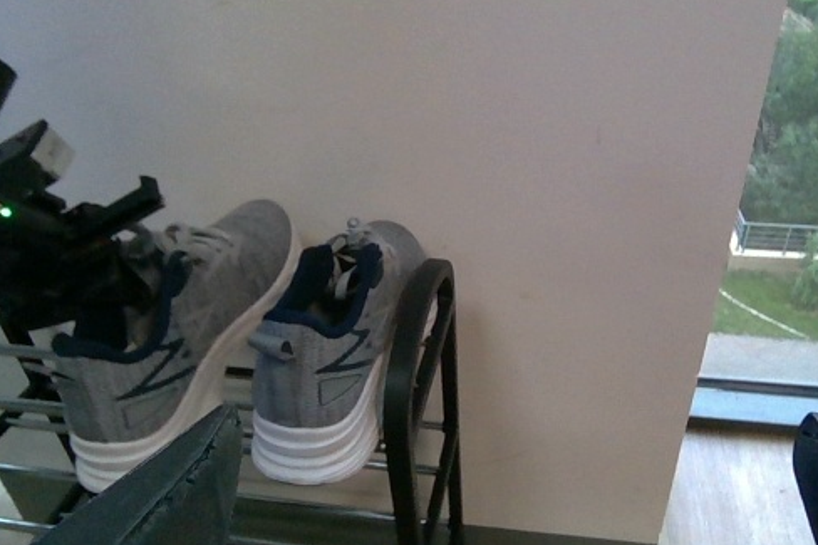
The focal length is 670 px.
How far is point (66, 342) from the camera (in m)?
0.385
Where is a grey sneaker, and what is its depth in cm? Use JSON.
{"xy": [131, 393], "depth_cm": 39.8}
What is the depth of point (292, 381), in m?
0.366
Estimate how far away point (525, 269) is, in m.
0.608
